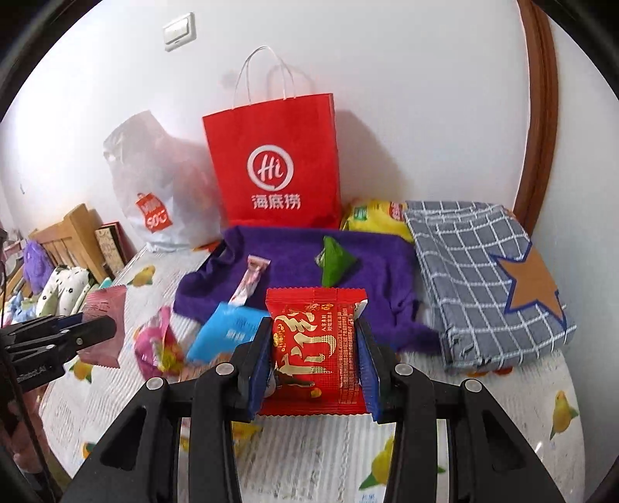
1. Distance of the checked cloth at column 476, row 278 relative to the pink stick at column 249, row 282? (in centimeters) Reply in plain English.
About 35 cm, straight-line.
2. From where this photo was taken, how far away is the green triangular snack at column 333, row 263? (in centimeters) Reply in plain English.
35 cm from the camera.
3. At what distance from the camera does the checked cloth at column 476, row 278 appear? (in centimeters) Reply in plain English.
It's about 31 cm away.
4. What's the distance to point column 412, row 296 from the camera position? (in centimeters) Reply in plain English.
Point column 412, row 296 sits about 28 cm away.
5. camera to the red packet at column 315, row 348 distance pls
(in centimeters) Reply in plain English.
It's about 10 cm away.
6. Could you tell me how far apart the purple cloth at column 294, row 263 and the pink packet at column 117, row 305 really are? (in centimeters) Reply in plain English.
I'd say 30 cm.
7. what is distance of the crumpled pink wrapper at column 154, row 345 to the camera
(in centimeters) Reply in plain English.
22 cm.
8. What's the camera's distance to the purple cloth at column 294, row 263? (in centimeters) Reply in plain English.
It's 41 cm away.
